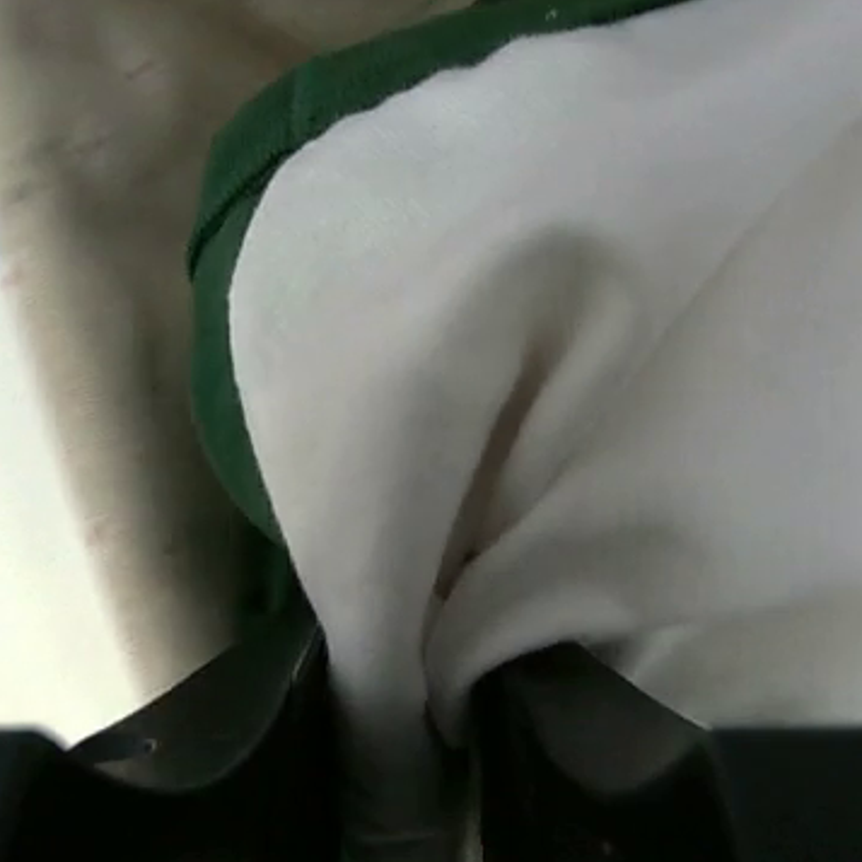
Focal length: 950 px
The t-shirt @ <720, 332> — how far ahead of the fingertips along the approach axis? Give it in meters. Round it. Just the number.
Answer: 0.01
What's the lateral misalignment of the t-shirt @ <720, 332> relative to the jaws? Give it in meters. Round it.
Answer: 0.04 right
